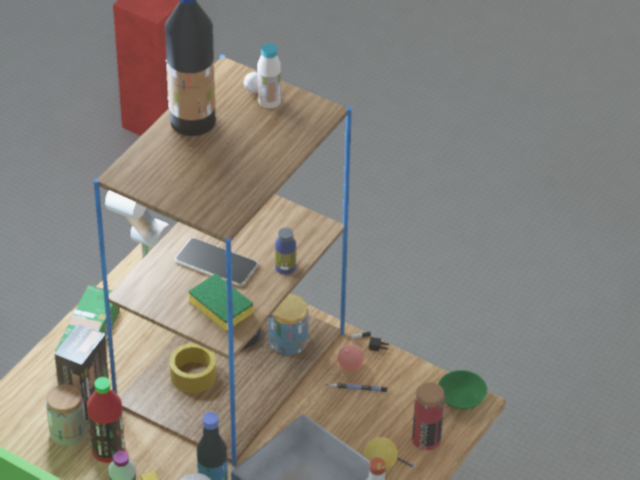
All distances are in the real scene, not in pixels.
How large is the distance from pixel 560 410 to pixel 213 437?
165.0 cm

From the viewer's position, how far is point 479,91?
6236 millimetres

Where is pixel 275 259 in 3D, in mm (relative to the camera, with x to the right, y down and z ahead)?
(-88, 39, 4014)

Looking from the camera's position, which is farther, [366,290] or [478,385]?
[366,290]

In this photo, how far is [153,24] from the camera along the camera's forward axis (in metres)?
5.71

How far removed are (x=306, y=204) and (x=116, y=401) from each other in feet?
6.38

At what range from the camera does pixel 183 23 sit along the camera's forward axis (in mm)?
3672

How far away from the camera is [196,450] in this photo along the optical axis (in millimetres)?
3946

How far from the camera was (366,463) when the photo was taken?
13.192ft

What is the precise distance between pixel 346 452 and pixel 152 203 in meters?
0.70

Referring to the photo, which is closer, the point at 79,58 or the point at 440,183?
the point at 440,183

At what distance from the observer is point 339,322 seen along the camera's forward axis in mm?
4382

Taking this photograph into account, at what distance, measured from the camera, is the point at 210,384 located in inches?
166.30

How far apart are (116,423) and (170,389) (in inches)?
8.86

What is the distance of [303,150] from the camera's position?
150.36 inches

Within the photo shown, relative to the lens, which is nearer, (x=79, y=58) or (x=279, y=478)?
(x=279, y=478)

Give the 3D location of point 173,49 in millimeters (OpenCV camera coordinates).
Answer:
(-269, -350, 3707)
